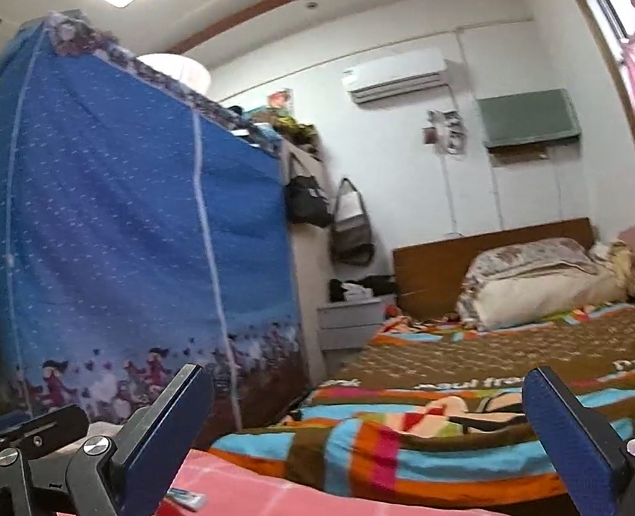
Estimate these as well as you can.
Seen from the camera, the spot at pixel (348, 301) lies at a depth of 232.5 centimeters.
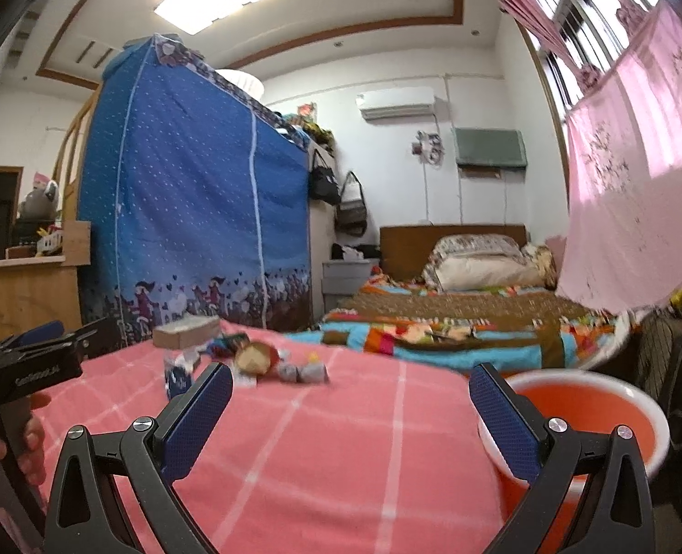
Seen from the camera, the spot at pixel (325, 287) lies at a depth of 240.3 centimeters.
